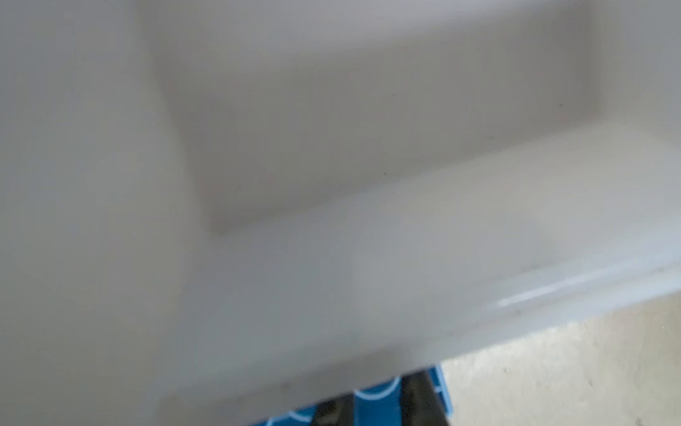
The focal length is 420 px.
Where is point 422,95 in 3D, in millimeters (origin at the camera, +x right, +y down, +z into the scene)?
(20, -26, 97)

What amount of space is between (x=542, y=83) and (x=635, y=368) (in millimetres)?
86

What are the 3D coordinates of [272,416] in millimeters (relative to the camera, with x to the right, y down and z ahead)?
(-16, 46, 117)

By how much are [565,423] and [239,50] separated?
13.3 cm

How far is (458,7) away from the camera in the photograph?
90 millimetres

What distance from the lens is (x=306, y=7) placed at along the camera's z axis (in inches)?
3.56

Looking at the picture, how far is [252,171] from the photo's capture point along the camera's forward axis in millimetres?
103

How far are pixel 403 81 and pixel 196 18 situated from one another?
0.157ft

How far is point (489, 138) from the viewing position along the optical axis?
0.100 metres

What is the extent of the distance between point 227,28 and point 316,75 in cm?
2.2

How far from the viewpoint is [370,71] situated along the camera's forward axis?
9.5cm

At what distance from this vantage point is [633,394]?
0.129 m

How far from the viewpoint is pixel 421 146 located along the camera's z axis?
0.332 ft

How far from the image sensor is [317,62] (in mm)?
95

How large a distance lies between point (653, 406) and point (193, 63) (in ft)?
0.513

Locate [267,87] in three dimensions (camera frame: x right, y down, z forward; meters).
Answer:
(-0.017, -0.027, 0.096)

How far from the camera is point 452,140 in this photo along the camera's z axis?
10.1cm
